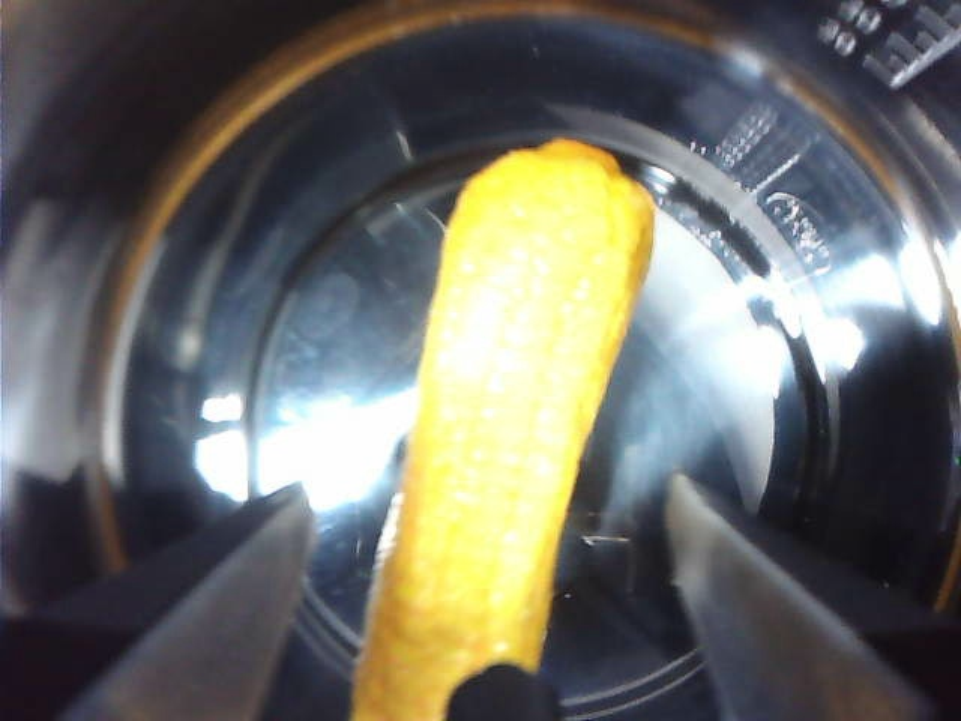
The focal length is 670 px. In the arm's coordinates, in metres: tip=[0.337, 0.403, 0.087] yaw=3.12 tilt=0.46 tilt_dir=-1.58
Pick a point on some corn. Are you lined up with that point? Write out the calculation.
Corn: pixel (518, 407)
Where the gripper would land: (492, 489)
Gap right in the image ~ 0.004 m
Gap up in the image ~ 0.016 m
Image right, in the arm's axes = (cos(yaw), sin(yaw)) = (cos(3.12), sin(3.12)) = (-1.000, 0.022)
Image up, in the arm's axes = (-sin(yaw), cos(yaw)) = (-0.022, -1.000)
Move = gap right * image right + gap up * image up = 0.004 * (-1.000, 0.022) + 0.016 * (-0.022, -1.000) = (-0.004, -0.016) m
New position = tip + move = (0.337, 0.403) + (-0.004, -0.016) = (0.333, 0.387) m
Length of the move = sqrt((-0.004)**2 + (-0.016)**2) = 0.016 m
Lined up (within 0.02 m)? 0.016 < 0.02, so yes
